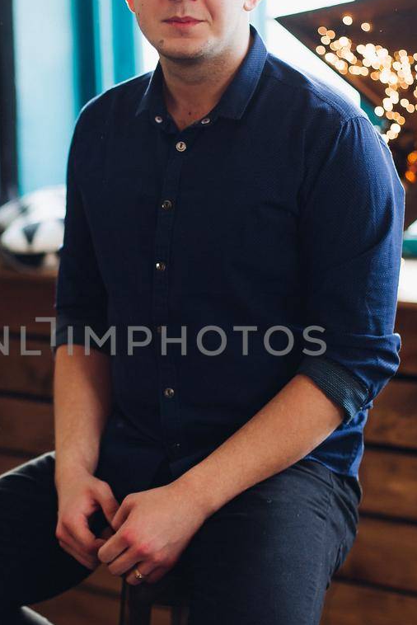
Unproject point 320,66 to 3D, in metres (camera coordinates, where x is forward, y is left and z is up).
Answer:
(3.45, -0.28, 0.61)

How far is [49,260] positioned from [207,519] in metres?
1.52

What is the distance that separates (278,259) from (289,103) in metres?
0.20

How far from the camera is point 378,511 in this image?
2.67 metres

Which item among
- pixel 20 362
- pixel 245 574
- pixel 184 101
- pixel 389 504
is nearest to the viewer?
pixel 245 574

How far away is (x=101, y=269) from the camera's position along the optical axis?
190 centimetres

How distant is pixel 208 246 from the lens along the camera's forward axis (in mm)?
1764

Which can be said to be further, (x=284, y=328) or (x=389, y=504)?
(x=389, y=504)

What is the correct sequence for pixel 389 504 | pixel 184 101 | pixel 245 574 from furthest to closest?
pixel 389 504, pixel 184 101, pixel 245 574

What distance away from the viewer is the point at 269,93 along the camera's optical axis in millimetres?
1791

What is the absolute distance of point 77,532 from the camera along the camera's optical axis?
5.66ft

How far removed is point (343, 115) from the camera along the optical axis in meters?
1.75

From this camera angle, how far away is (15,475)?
75.6 inches

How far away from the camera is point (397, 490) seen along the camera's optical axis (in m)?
2.64

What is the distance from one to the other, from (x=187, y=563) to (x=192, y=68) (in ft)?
2.05

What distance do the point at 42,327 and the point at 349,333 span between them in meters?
1.53

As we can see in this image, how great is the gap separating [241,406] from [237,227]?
23cm

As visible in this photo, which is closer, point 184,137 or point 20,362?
point 184,137

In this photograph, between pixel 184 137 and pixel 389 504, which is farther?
pixel 389 504

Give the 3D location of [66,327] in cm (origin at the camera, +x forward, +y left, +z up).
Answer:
(201, 21, -2)

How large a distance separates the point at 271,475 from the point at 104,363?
407 millimetres

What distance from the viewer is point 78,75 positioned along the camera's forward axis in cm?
376

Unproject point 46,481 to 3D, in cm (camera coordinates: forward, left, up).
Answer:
(189, 22, -23)
